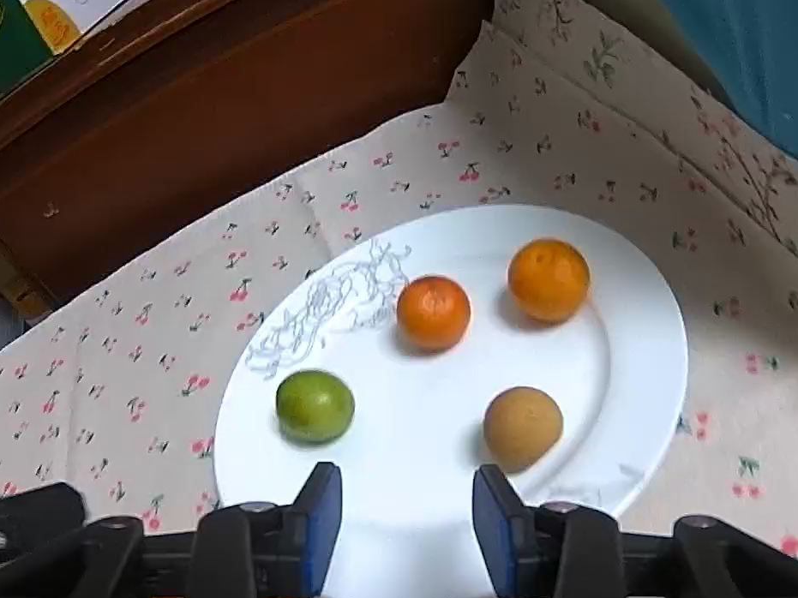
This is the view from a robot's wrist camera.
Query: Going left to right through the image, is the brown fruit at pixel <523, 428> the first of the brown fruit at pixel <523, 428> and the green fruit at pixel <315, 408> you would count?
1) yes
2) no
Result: 2)
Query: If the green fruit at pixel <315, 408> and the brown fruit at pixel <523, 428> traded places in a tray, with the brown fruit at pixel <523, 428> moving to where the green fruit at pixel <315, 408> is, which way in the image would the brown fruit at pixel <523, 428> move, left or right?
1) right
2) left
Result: 2)
